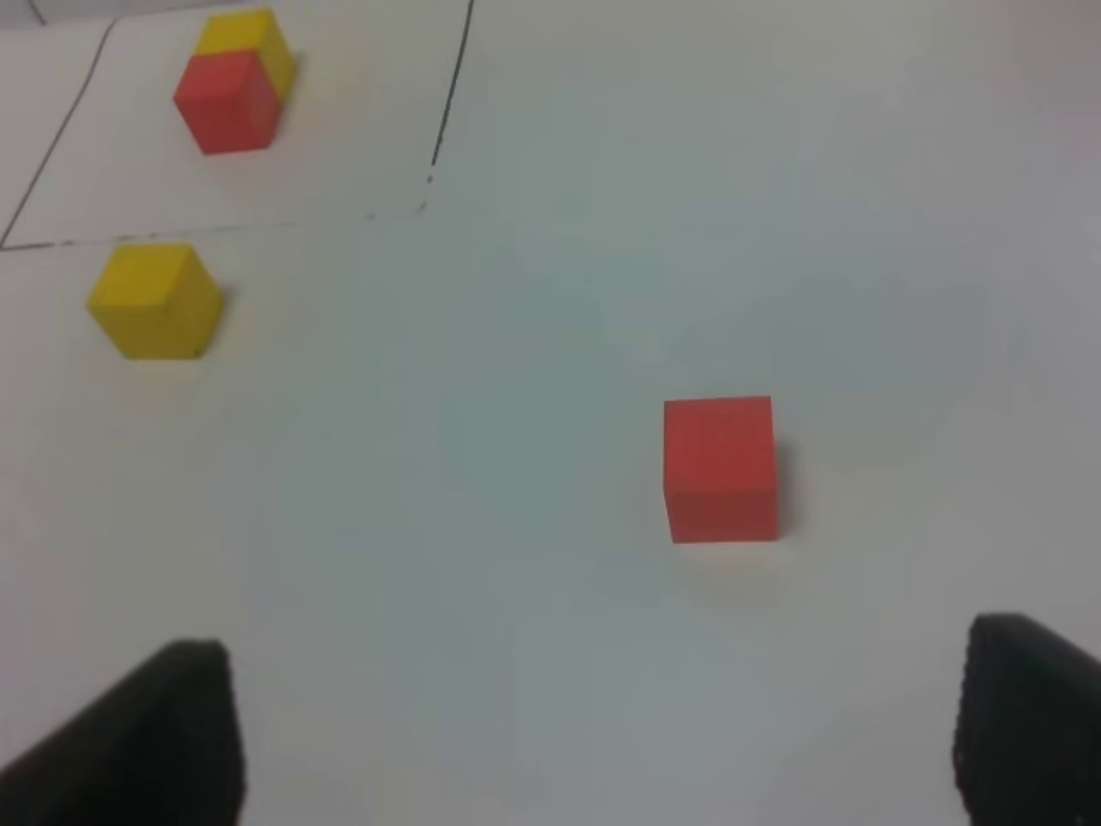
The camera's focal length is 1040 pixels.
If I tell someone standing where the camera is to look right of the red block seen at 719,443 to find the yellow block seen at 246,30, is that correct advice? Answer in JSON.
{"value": "no"}
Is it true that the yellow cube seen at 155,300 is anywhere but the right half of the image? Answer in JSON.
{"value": "yes"}
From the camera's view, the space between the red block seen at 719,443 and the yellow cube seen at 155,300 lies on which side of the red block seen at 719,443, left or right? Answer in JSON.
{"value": "left"}
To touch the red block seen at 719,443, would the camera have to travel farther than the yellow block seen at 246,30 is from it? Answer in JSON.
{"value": "no"}
